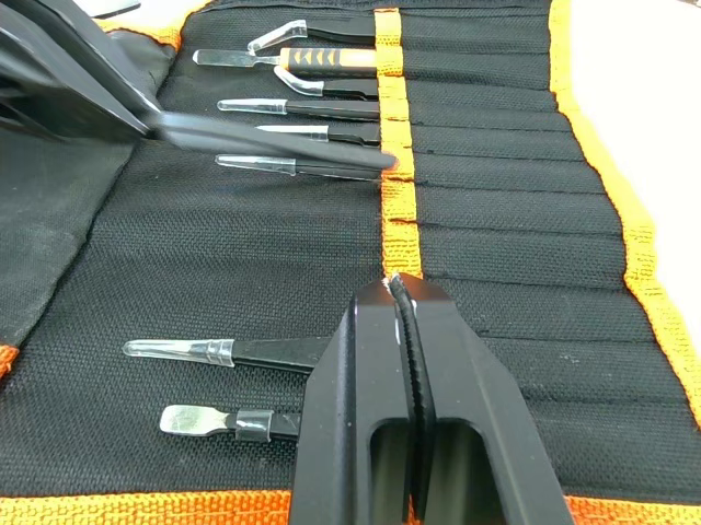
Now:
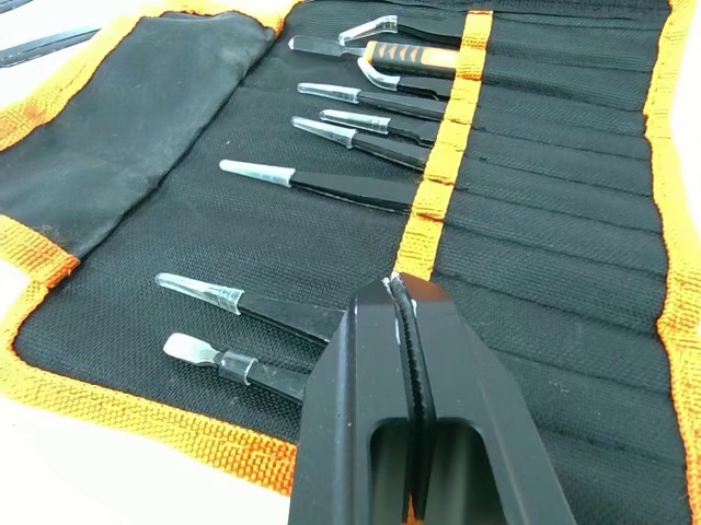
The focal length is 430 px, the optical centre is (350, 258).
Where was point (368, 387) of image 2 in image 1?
on the gripper
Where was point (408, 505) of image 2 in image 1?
on the gripper
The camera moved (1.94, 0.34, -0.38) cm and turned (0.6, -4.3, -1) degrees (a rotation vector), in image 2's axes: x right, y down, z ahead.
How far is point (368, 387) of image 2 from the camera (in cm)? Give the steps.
Same point in image 1: it moves with the camera, so can't triangulate
Depth: about 6.1 cm
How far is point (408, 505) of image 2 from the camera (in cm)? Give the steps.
Same point in image 1: it moves with the camera, so can't triangulate
Depth: about 6.1 cm
